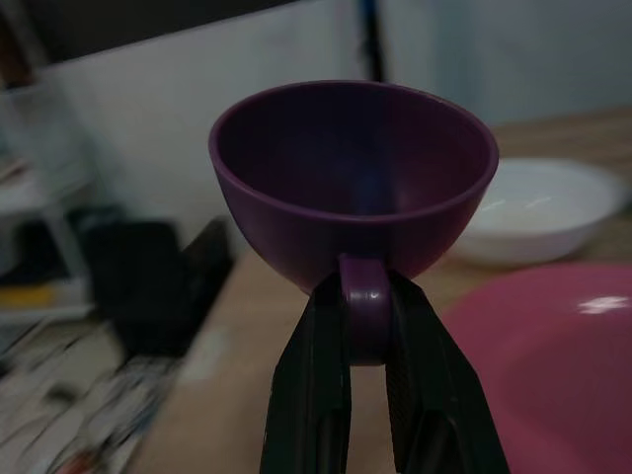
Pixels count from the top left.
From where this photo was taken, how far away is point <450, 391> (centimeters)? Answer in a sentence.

From the lens, point <450, 391> is about 6.6 cm away.

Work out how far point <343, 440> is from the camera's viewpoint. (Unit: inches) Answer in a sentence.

The estimated depth of point <343, 440> from the camera is 2.6 in.

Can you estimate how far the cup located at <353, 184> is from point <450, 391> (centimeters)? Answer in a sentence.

Measured point to point, point <450, 391> and the cup located at <353, 184> are 11.8 cm apart.

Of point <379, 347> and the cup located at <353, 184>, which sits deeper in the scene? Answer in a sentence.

Between point <379, 347> and the cup located at <353, 184>, the one lying at greater depth is the cup located at <353, 184>.

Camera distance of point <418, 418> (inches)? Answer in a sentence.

From the viewpoint of this photo, point <418, 418> is 2.5 in away.

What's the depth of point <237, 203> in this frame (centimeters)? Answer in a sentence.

The range from the camera to point <237, 203> is 10.7 cm.

